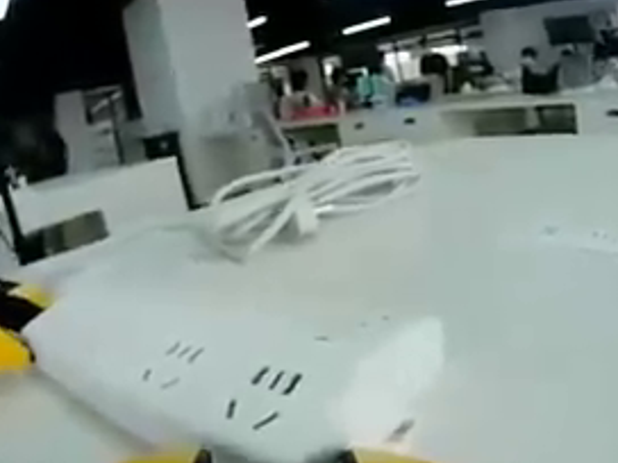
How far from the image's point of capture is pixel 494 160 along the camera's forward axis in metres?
0.65

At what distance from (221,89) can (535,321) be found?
14.916ft

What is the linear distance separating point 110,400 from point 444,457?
124 mm

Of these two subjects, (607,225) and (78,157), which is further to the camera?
(78,157)

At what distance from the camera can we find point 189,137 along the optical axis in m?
4.30

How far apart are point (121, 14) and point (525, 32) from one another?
13.827ft

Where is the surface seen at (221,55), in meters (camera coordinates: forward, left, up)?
(4.413, 0.827, 1.715)

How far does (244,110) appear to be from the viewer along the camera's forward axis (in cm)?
393.6

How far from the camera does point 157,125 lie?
4552 mm

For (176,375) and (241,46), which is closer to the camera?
(176,375)

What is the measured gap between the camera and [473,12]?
14.728 feet

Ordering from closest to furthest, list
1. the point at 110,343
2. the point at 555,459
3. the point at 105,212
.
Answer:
the point at 555,459
the point at 110,343
the point at 105,212

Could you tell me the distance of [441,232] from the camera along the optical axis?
1.150 feet

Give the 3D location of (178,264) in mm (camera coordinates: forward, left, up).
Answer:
(394, 109, -27)

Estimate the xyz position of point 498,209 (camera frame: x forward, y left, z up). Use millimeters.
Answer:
(384, -160, 19)

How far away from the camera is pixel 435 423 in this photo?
14.6cm

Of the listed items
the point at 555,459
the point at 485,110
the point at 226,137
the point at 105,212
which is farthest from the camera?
the point at 226,137

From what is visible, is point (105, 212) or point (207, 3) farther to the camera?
point (207, 3)

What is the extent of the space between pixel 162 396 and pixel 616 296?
0.678 ft

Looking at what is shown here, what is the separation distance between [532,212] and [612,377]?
24.2 cm

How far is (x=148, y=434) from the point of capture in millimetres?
152

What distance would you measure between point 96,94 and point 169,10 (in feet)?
4.39

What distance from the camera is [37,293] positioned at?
0.888 feet
